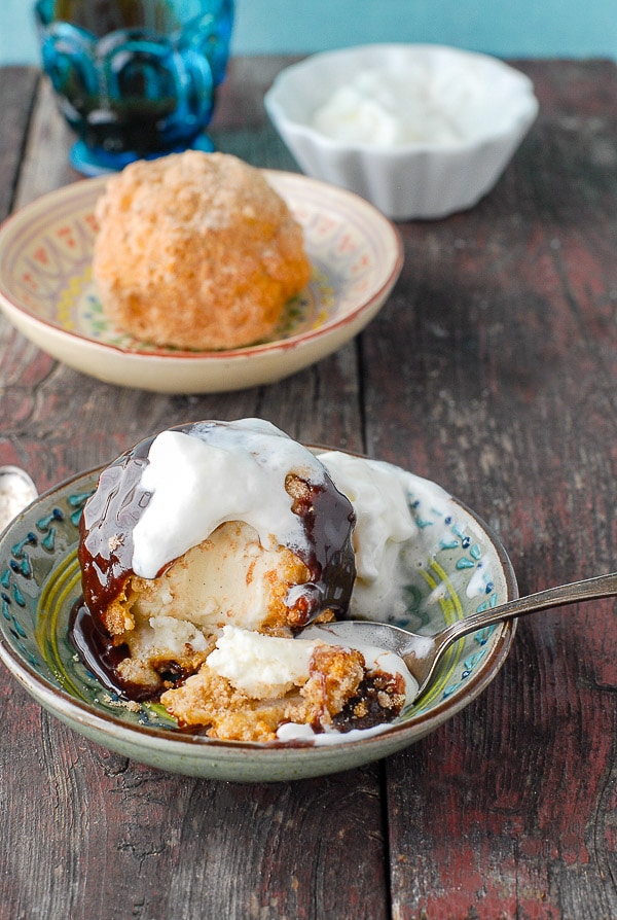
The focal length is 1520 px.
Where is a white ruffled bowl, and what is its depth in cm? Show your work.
Pixel: (407, 160)
Endpoints: (271, 118), (527, 131)
Apparent size = √((527 - 271)² + (131 - 118)²) = 256 px
Real size ≈ 11.4 cm
Distance from the camera = focal length × real size / apparent size = 1520 × 11.4 / 256 = 67.7 cm
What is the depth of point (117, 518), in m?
0.387
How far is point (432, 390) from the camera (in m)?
0.552
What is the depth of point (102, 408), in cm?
53.6
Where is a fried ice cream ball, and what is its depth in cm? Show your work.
Pixel: (195, 251)
Endpoints: (99, 222), (304, 284)
Apparent size = √((304 - 99)² + (284 - 222)²) = 214 px
Real size ≈ 7.5 cm
Distance from the camera = focal length × real size / apparent size = 1520 × 7.5 / 214 = 53.3 cm
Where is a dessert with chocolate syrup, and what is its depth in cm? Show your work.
Pixel: (228, 589)
Endpoints: (130, 450), (333, 731)
Apparent size = √((333 - 130)² + (731 - 450)²) = 347 px
Real size ≈ 8.8 cm
Distance from the camera = focal length × real size / apparent size = 1520 × 8.8 / 347 = 38.5 cm
